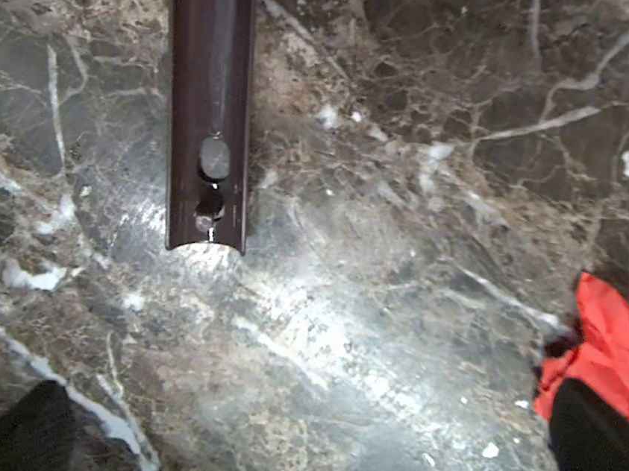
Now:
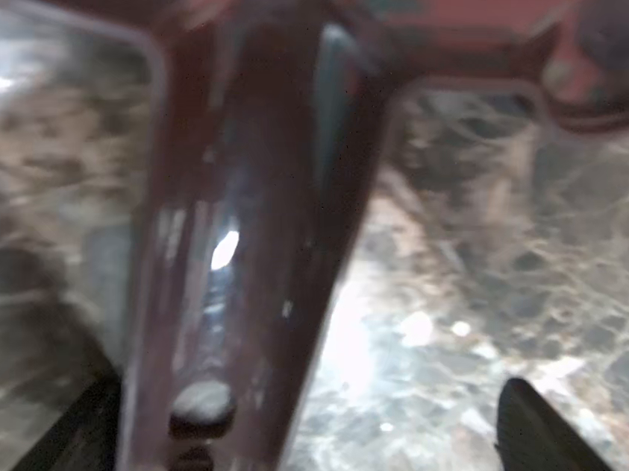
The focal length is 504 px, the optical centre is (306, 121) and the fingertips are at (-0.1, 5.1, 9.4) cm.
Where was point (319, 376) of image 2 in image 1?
[280, 148]
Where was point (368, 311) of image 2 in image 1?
[297, 103]
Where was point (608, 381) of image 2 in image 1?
[479, 167]
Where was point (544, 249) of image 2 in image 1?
[391, 61]
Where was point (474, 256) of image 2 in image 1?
[349, 66]
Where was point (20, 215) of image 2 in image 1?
[135, 48]
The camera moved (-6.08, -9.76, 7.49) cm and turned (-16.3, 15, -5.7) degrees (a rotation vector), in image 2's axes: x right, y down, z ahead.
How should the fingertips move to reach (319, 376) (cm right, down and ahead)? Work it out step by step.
Same point in image 1: (280, 148)
Lens distortion: small
Without the rotation = (280, 148) rotated by (16.3, -15, 5.7) degrees = (144, -11)
Disparity in y = -11 - 376 = -387 px
Pixels from centre = -11 - 121 = -132 px
Depth = (focal length × move down - pixels from centre × move ahead) / disparity = (504 × (-9.76) - (-132) × 7.49) / (-387) = (-4919.04 - (-988.68)) / (-387) = -3930.36 / (-387) = 10.2 cm
Right of the camera ≈ 0.3 cm
Down from the camera ≈ 4.9 cm
Offset = (right, down, depth) - fingertips = (0.3, 4.9, 10.2) - (-0.1, 5.1, 9.4) = (0.4, -0.2, 0.8) cm
Between the fingers? maybe
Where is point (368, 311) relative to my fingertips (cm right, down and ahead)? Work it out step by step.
Same point in image 1: (297, 103)
Lens distortion: small
Without the rotation = (297, 103) rotated by (16.3, -15, 5.7) degrees = (166, -59)
Disparity in y = -59 - 311 = -370 px
Pixels from centre = -59 - 121 = -180 px
Depth = (focal length × move down - pixels from centre × move ahead) / disparity = (504 × (-9.76) - (-180) × 7.49) / (-370) = (-4919.04 - (-1348.2)) / (-370) = -3570.84 / (-370) = 9.7 cm
Right of the camera ≈ 1.2 cm
Down from the camera ≈ 3.4 cm
Offset = (right, down, depth) - fingertips = (1.2, 3.4, 9.7) - (-0.1, 5.1, 9.4) = (1.3, -1.7, 0.3) cm
Between the fingers? maybe
